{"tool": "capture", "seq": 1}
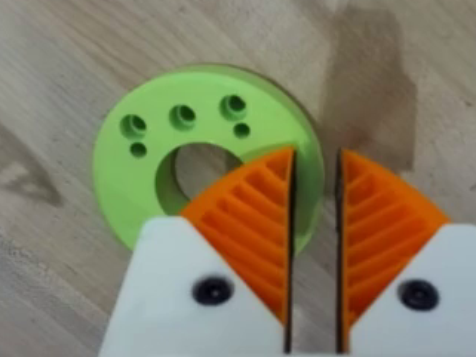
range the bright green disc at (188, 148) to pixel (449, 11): 11.5 centimeters.
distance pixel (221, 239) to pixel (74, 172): 10.1 centimeters.
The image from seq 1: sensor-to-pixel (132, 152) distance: 21.5 centimeters.
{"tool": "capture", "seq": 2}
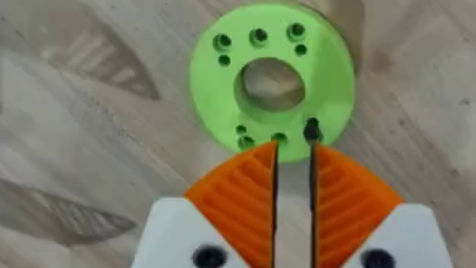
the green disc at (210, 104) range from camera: 24.4 centimeters.
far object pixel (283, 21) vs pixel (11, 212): Pixel (11, 212).
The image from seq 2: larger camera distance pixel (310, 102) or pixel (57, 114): Pixel (57, 114).
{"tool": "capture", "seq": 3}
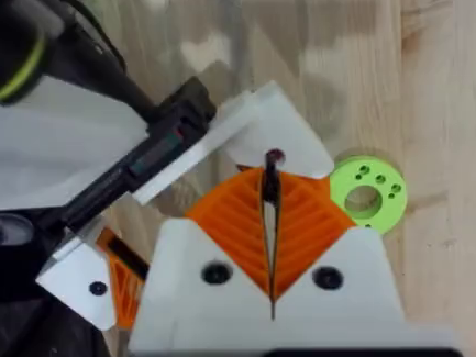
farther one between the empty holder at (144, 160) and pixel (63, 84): The empty holder at (144, 160).
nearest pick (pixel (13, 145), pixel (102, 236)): Pixel (13, 145).
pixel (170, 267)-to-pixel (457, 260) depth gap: 29.7 centimeters.
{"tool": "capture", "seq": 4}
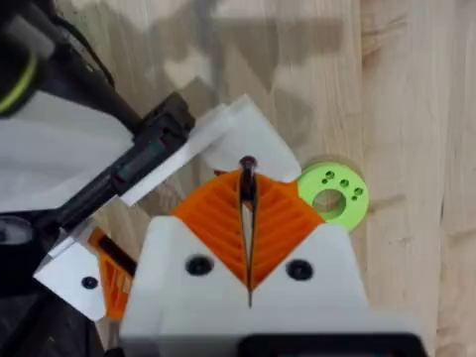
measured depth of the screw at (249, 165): 20.2 centimeters.
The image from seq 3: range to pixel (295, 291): 13.3 centimeters.
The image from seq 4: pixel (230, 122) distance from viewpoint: 19.2 centimeters.
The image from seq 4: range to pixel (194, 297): 12.5 centimeters.
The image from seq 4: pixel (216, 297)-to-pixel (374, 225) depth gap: 30.7 centimeters.
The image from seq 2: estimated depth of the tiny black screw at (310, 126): 23.5 centimeters.
